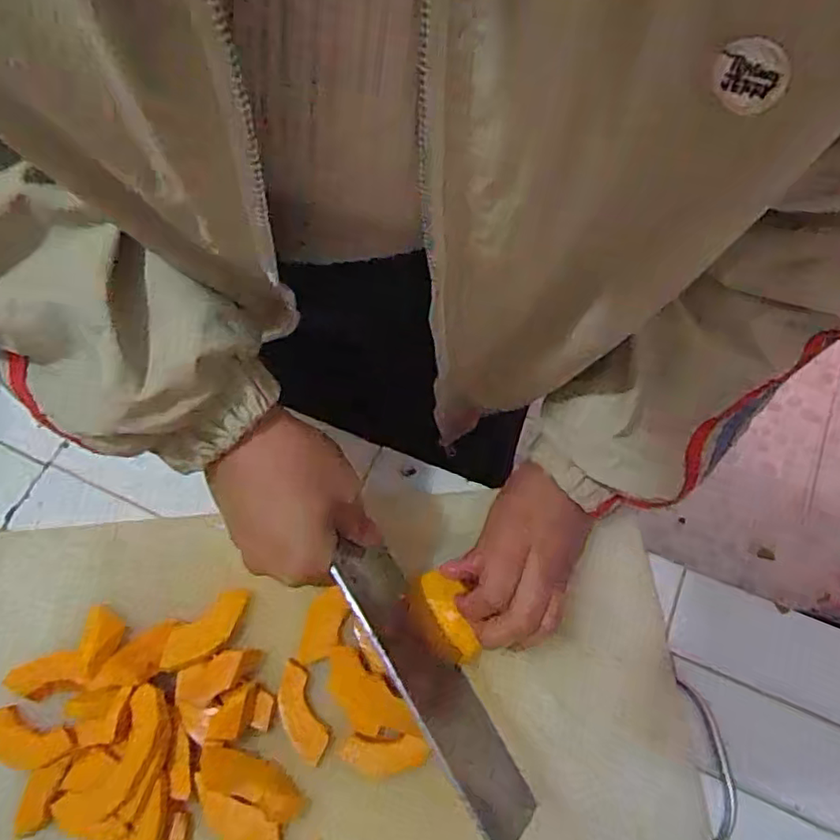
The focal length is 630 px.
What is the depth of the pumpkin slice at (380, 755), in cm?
39.0
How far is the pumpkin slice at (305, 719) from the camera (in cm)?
39.8
